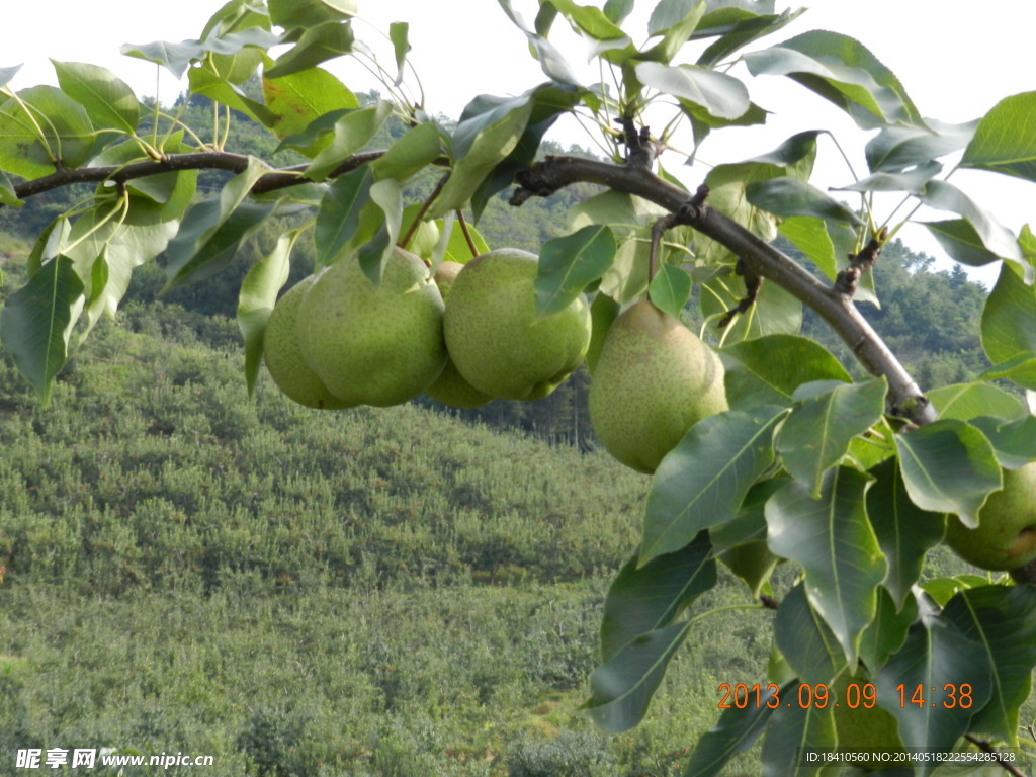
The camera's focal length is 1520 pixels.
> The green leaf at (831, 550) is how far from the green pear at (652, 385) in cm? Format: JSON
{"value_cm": 16.6}
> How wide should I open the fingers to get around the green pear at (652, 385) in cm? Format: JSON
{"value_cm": 7.7}
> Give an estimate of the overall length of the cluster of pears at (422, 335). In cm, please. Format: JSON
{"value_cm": 19.1}
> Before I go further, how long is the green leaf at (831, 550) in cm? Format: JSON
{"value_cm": 8.5}
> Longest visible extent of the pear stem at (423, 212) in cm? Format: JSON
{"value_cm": 5.3}
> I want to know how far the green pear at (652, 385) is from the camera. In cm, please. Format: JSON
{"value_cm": 85.0}
